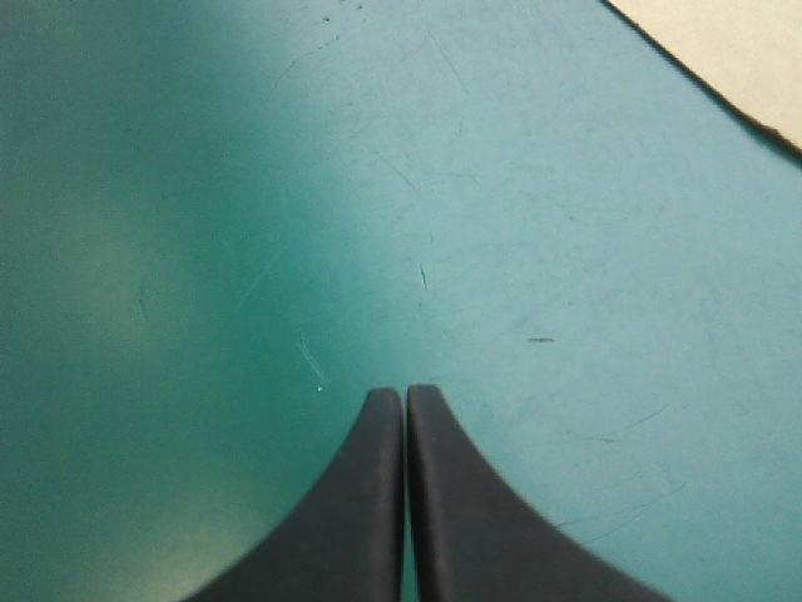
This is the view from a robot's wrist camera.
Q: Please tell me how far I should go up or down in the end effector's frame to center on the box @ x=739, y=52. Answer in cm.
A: 6.5 up
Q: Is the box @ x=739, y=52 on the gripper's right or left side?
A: right
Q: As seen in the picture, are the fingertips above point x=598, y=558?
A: yes
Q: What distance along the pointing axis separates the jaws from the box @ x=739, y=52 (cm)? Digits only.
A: 17.3
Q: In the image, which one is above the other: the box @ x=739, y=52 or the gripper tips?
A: the box @ x=739, y=52
